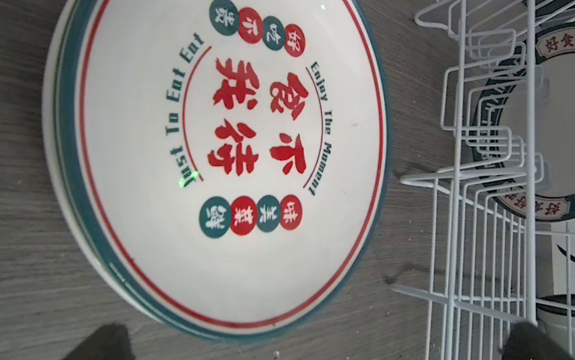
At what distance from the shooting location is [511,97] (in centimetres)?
41.1

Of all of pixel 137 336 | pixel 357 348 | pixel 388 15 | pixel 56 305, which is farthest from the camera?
pixel 388 15

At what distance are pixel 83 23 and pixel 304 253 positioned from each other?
156 millimetres

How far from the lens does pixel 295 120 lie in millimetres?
242

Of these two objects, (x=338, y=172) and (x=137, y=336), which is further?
(x=338, y=172)

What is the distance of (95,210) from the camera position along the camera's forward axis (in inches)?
6.00

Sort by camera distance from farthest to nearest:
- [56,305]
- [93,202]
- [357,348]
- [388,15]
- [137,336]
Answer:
[388,15]
[357,348]
[137,336]
[56,305]
[93,202]

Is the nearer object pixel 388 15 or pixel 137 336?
pixel 137 336

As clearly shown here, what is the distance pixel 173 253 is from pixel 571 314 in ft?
1.628

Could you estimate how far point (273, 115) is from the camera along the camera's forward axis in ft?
0.756

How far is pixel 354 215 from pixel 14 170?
0.179m

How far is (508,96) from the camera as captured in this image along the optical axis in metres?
0.414

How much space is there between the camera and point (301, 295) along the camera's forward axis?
22.5 cm

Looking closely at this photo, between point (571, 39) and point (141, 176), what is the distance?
401 mm

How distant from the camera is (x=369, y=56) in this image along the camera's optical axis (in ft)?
0.865

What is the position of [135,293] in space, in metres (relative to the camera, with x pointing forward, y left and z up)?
(0.161, 0.056, -0.038)

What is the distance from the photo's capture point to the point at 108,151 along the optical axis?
0.164 metres

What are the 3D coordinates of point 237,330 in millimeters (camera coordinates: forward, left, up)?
(193, 22, -61)

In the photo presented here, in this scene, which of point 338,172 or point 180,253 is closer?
point 180,253

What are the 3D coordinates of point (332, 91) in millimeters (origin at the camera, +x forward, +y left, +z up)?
(260, -30, 56)

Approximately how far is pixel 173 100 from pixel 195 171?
0.110 ft

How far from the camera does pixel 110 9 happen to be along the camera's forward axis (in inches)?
6.31
